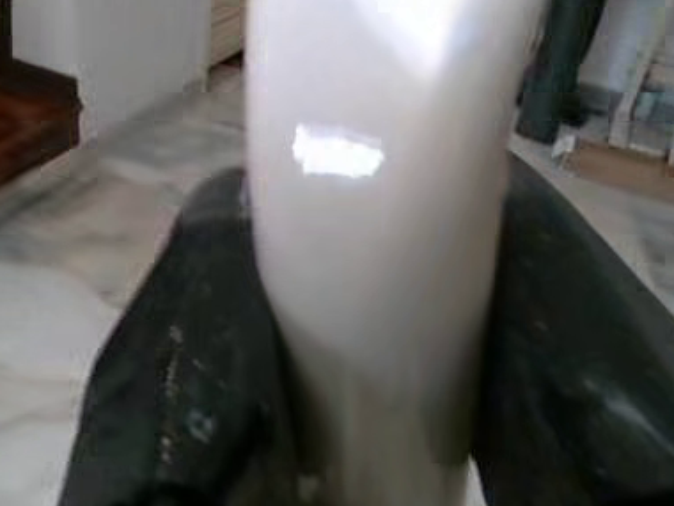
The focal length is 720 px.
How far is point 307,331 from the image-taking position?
0.061 metres

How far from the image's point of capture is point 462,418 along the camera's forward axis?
0.227ft

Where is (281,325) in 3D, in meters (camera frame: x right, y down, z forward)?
(-0.005, 0.006, 0.062)

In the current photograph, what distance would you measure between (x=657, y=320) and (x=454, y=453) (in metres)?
0.022

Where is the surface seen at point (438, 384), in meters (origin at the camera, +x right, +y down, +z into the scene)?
(0.009, 0.011, 0.065)

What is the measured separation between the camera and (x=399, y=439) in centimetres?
6.7

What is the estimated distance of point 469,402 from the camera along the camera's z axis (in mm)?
69

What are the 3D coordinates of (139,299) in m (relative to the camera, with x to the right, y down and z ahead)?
(-0.018, 0.004, 0.063)

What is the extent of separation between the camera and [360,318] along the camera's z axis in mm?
59

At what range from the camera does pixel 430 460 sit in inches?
2.77

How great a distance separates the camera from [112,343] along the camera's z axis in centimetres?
6.2

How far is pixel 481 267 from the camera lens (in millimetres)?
61

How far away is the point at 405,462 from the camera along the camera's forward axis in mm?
69
